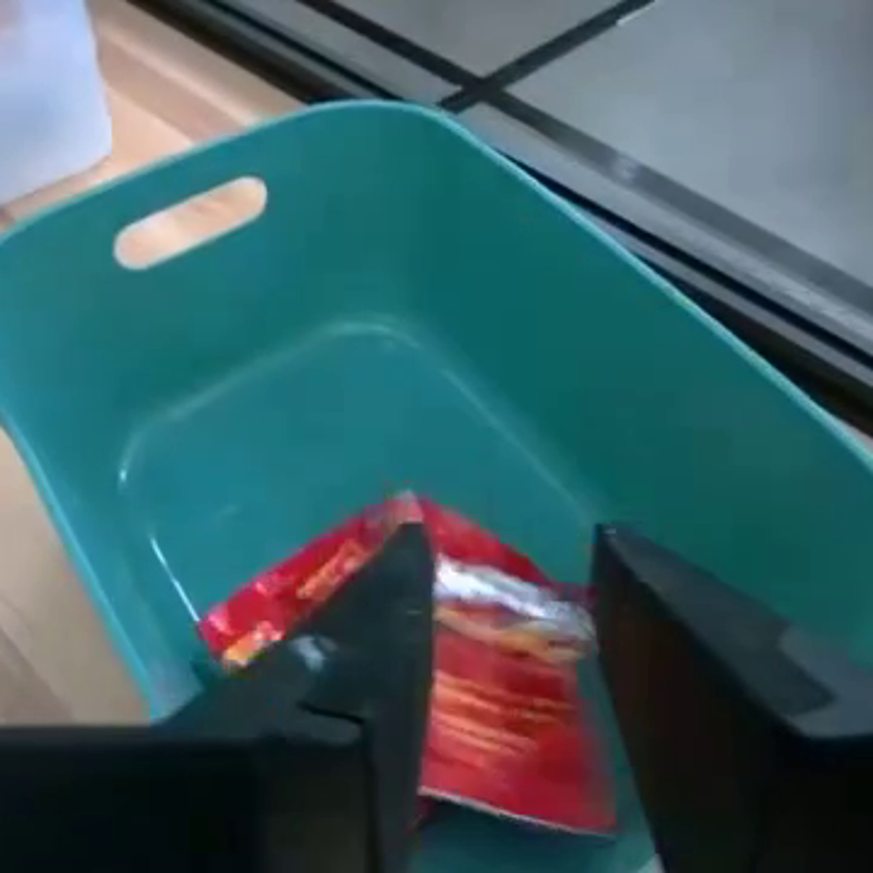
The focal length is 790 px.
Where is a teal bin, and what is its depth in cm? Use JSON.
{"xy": [704, 461], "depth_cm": 19.8}
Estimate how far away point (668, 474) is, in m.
0.210
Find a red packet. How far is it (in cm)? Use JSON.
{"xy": [510, 694], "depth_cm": 18.4}
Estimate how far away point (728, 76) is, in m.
1.985
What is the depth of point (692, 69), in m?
2.002
